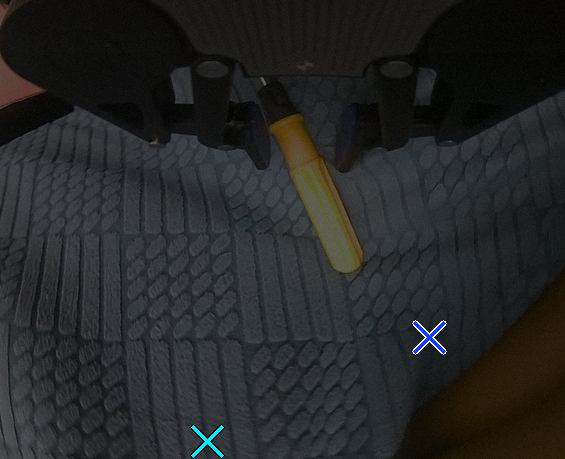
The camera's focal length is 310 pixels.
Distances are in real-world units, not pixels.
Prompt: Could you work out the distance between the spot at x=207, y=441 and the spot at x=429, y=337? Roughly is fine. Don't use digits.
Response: thirteen centimetres

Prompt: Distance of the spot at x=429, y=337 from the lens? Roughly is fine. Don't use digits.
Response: sixteen centimetres

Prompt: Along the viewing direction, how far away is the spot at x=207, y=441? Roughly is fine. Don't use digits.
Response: twelve centimetres

